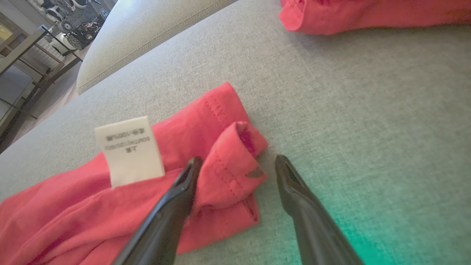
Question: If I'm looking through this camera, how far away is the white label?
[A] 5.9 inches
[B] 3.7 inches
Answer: B

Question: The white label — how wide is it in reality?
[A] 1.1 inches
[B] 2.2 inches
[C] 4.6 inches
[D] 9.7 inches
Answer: A

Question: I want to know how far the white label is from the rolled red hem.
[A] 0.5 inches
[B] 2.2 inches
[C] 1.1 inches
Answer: B

